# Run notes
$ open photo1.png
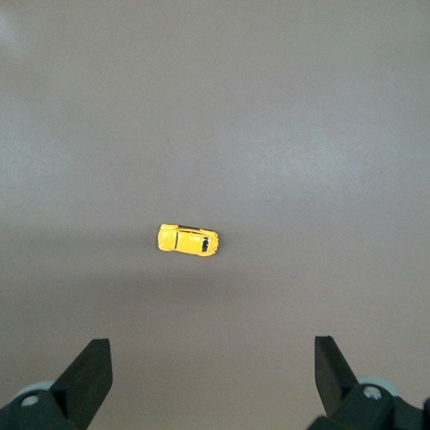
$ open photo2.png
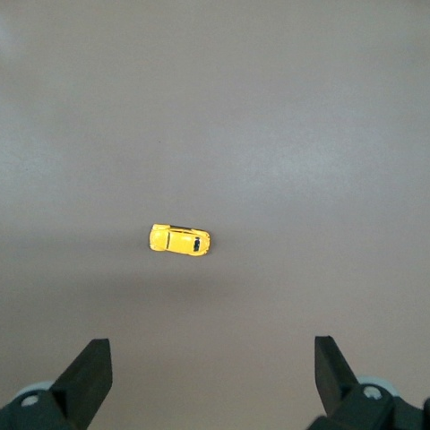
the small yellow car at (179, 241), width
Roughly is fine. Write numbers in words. four centimetres
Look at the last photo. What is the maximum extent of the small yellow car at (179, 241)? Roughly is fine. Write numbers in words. ten centimetres
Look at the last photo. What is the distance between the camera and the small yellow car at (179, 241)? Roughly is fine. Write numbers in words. fifty-nine centimetres
